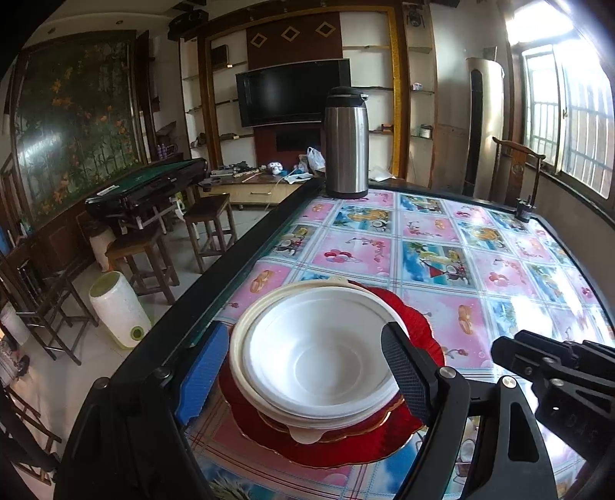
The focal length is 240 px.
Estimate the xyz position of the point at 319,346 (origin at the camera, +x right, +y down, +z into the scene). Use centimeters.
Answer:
(1.3, 8.4, 22.0)

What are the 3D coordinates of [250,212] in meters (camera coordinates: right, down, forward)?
(-0.586, -0.505, 2.430)

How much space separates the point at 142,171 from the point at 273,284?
2.360m

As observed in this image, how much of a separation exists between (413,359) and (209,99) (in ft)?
10.367

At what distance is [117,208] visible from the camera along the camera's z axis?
1.139 metres

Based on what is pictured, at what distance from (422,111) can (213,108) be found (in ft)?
7.756

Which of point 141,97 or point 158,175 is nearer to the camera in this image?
point 158,175

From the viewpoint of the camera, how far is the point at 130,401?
53mm

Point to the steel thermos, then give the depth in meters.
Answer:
(346,142), 0.558 meters

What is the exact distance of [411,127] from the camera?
1.868m

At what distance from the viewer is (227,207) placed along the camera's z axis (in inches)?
65.73

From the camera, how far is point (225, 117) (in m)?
2.384

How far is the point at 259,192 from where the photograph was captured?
2.374m

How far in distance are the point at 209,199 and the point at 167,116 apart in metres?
2.249

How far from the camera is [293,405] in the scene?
13.2cm

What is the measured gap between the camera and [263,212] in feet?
7.900

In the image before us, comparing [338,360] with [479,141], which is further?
[479,141]

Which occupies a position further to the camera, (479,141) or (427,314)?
(479,141)
